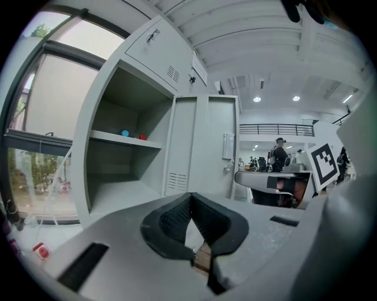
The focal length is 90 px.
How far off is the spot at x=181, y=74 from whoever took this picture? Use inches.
Depth: 14.3 in.

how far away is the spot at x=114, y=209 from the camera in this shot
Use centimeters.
About 17.2 cm from the camera.

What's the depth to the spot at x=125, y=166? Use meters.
I'd estimate 0.536 m.

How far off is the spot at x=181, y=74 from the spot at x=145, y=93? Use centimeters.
It comes to 20.1 cm.

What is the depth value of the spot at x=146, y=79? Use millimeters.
Approximately 242 mm.

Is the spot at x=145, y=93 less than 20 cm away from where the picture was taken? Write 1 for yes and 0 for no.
0

